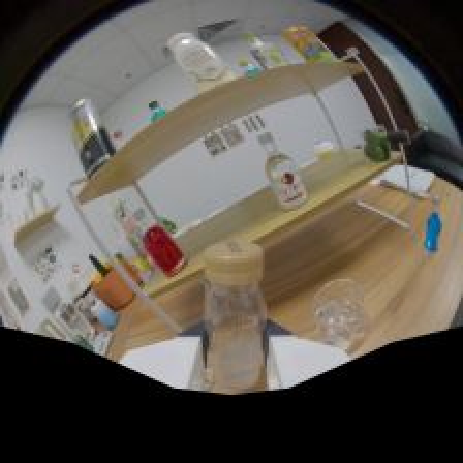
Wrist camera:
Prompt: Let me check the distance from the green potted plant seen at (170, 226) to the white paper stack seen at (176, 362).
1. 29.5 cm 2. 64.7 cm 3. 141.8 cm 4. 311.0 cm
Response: 3

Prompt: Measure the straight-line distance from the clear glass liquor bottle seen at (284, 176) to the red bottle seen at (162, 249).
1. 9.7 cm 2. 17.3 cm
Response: 2

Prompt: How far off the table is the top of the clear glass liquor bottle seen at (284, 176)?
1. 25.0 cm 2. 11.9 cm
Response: 1

